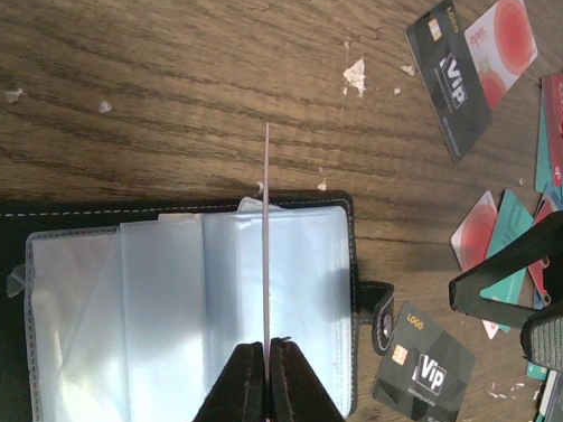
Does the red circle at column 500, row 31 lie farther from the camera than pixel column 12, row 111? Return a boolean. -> true
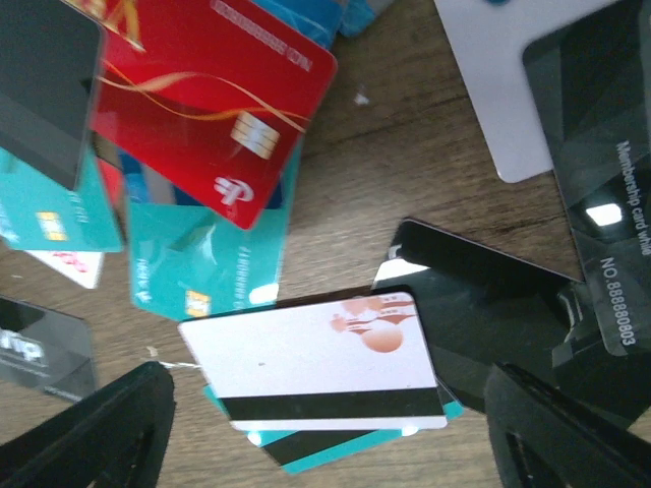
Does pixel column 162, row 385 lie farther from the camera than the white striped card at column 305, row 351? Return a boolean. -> false
